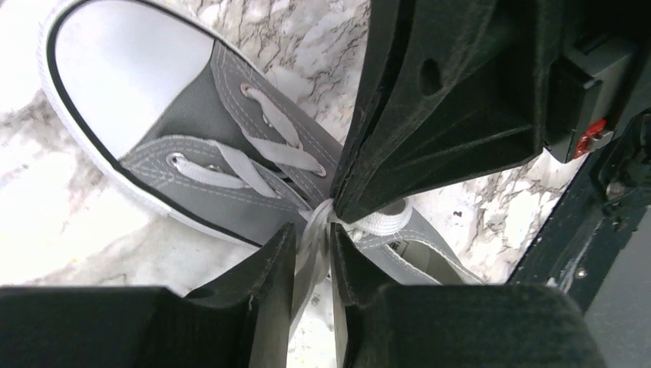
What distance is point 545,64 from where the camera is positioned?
0.254ft

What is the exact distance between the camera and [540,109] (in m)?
0.093

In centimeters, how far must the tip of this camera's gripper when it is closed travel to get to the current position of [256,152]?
4.4

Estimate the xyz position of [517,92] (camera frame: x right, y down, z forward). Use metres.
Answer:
(0.054, -0.027, 0.094)

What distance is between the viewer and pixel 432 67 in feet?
0.266

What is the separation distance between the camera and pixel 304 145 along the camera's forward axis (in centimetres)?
16.2

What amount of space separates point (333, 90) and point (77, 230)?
0.546 feet

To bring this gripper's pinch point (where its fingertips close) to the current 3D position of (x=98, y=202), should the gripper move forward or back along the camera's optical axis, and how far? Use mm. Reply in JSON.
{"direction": "forward", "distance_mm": 22}

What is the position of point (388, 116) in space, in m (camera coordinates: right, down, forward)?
(0.018, -0.021, 0.100)

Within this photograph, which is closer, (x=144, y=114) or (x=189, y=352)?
(x=189, y=352)

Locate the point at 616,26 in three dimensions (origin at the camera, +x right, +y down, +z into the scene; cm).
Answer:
(6.6, -3.7, 7.5)

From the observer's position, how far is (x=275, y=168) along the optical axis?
156 mm

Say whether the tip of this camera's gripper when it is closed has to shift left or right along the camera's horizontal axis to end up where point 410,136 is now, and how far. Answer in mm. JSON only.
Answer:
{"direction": "right", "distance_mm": 34}

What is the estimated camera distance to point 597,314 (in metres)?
0.373

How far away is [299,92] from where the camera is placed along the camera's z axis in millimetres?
211

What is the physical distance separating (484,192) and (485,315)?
282 millimetres

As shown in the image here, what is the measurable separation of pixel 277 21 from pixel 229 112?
0.291ft

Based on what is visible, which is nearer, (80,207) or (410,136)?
(410,136)

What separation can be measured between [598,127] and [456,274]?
11.9cm

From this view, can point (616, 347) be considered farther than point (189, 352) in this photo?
Yes

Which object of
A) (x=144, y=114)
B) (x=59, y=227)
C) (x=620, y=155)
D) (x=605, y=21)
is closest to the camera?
(x=605, y=21)

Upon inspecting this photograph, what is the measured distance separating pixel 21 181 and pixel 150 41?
0.312 ft

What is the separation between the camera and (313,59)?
0.214 metres

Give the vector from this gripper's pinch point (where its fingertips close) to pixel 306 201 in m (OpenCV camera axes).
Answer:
(-0.003, -0.013, 0.008)

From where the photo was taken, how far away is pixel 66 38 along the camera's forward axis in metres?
0.128

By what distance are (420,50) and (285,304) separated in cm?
7.7

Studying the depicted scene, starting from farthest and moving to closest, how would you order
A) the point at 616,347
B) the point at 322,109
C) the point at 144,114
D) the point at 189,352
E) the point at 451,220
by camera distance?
the point at 616,347 → the point at 451,220 → the point at 322,109 → the point at 144,114 → the point at 189,352
